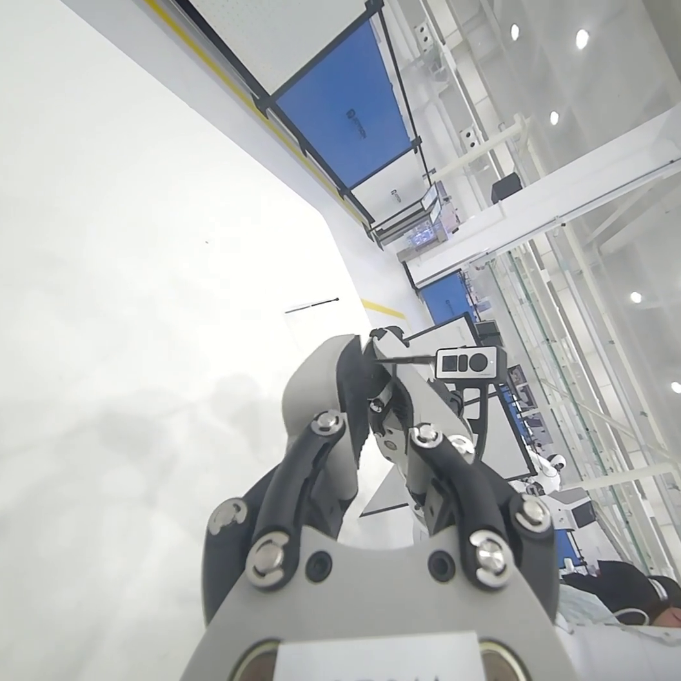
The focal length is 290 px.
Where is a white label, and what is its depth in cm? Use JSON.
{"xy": [429, 656], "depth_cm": 4.6}
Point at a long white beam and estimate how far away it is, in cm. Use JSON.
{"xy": [604, 176], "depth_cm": 244.7}
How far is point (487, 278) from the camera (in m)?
4.349
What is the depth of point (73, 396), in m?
0.165
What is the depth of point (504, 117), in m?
3.687
